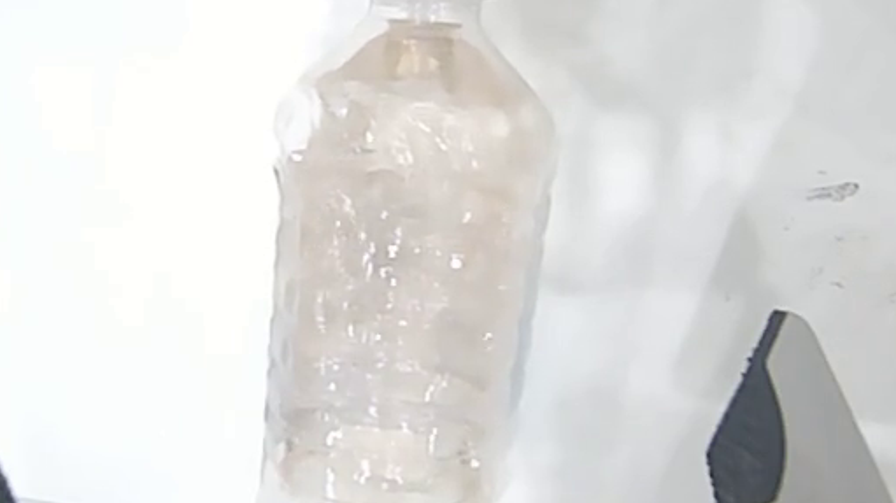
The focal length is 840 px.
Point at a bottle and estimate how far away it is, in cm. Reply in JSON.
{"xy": [418, 151], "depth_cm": 18.1}
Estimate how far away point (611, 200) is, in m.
0.236
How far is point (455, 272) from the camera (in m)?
0.191
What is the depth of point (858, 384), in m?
0.244
